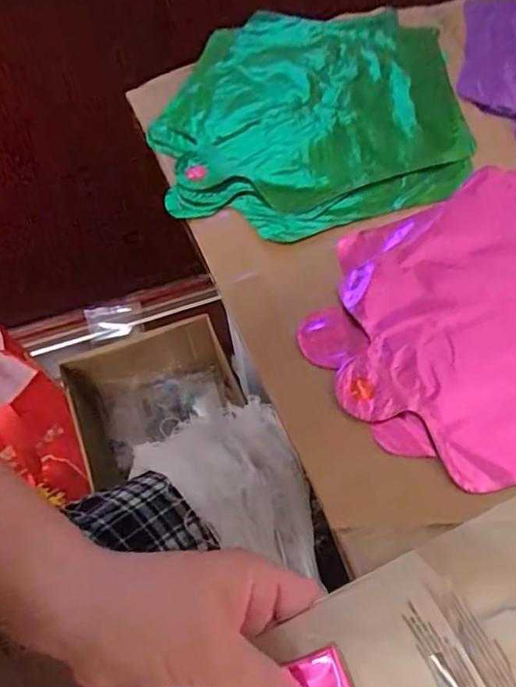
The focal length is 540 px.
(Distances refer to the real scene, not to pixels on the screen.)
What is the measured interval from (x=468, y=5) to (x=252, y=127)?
0.27 meters

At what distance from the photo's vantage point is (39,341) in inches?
50.04

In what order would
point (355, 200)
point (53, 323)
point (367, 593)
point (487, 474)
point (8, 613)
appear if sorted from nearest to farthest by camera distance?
point (8, 613) → point (367, 593) → point (487, 474) → point (355, 200) → point (53, 323)

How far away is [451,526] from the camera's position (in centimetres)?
27.2

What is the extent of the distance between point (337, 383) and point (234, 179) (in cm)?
18.6

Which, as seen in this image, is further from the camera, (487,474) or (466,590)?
(487,474)

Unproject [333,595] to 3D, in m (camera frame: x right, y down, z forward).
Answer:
(0.036, 0.120, 0.246)

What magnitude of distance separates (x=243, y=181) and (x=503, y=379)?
9.21 inches

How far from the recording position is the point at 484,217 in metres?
0.38

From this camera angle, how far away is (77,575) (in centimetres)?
22.7

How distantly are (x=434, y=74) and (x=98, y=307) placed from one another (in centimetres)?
93.3

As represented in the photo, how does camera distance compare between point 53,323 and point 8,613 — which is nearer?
point 8,613

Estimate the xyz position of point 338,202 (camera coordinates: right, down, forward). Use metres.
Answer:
(0.059, -0.102, 0.403)

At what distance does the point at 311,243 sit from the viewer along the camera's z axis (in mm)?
385

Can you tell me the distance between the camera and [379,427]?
11.92 inches

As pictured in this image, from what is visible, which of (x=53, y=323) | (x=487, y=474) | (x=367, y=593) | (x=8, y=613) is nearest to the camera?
(x=8, y=613)

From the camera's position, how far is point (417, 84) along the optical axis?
0.48m

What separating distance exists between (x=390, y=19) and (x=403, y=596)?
0.51m

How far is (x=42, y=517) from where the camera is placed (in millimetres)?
248

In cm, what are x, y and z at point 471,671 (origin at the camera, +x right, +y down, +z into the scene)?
(9.8, 15.1, 23.1)

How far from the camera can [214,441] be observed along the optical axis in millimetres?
547

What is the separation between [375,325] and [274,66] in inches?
11.16

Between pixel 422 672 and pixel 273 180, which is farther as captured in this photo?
pixel 273 180
